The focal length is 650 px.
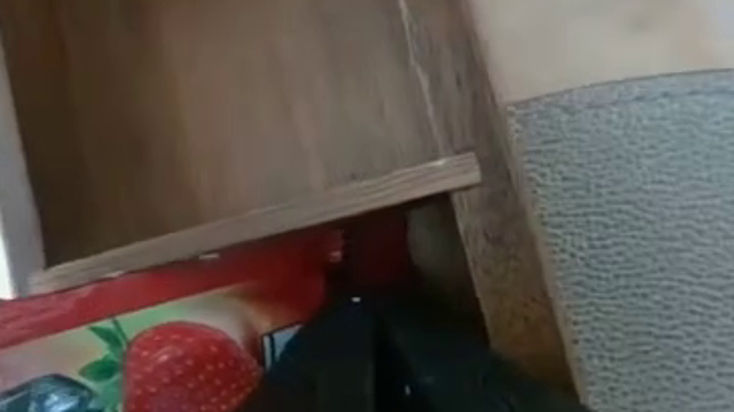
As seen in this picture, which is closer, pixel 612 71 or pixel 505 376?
pixel 505 376

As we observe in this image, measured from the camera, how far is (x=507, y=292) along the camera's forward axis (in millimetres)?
92

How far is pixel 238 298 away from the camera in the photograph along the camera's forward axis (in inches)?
3.92

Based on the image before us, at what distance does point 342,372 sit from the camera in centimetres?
7.2

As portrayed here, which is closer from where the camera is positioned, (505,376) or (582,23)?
(505,376)

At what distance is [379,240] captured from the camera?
0.353 ft

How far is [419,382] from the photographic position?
0.241 feet

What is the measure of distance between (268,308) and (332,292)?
0.01 m

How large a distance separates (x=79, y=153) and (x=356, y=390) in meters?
0.09

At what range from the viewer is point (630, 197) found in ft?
0.36

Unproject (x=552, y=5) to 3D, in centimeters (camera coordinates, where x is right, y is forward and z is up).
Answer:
(3.0, 10.9, 3.3)

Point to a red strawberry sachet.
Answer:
(85, 372)

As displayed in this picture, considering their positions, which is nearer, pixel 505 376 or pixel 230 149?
pixel 505 376

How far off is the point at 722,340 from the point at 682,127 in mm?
34

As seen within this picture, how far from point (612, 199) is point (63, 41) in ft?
0.35

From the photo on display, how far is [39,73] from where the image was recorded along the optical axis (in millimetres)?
119

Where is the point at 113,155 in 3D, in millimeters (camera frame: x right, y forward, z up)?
(-52, 128, 10)

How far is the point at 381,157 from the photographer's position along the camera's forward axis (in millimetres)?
116
